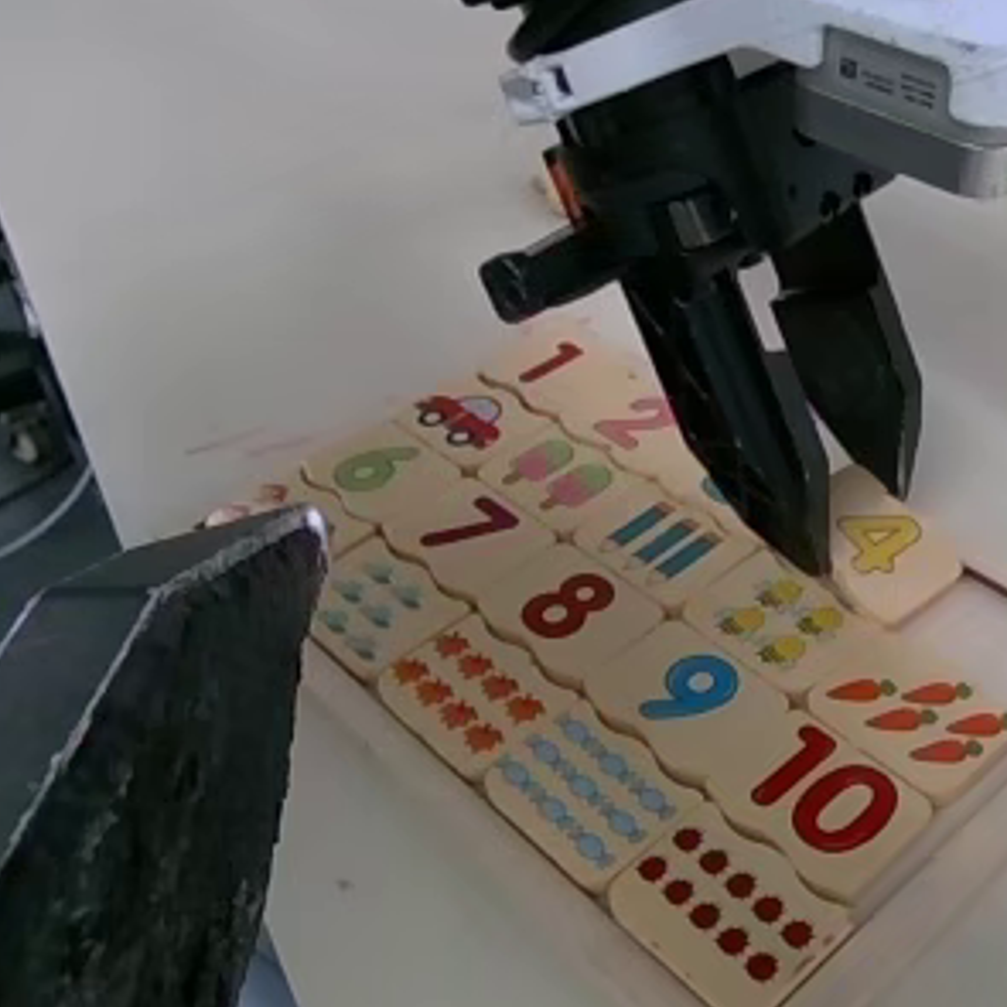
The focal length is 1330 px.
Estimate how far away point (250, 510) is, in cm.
32.8
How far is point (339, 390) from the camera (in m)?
0.37
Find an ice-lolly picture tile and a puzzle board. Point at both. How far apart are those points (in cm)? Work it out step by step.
Ice-lolly picture tile: at (711, 899), depth: about 23.0 cm
Puzzle board: at (735, 773), depth: about 25.0 cm
Offset across the image: about 1.8 cm
Depth offset = 25.0 - 23.0 = 2.0 cm
Distance = sqrt(offset across the image^2 + depth offset^2) = sqrt(1.8^2 + 2.0^2) = 2.7 cm
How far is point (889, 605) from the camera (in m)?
0.28
